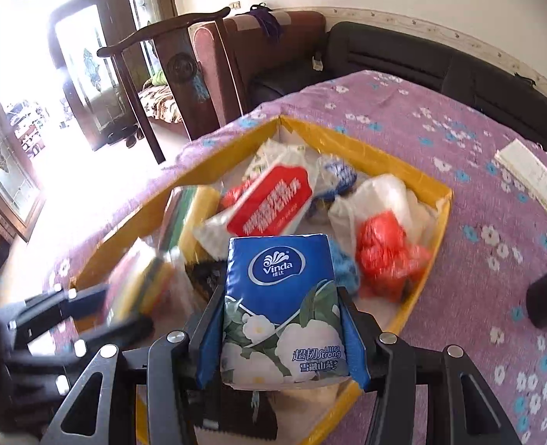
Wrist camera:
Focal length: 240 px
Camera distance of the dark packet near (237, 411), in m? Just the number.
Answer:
0.11
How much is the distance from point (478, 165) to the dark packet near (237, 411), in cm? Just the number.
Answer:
43
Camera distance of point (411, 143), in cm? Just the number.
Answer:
31
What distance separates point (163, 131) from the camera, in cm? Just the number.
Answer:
207
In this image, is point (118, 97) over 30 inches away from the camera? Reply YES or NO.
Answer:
YES.
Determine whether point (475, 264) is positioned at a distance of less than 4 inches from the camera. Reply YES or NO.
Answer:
NO.
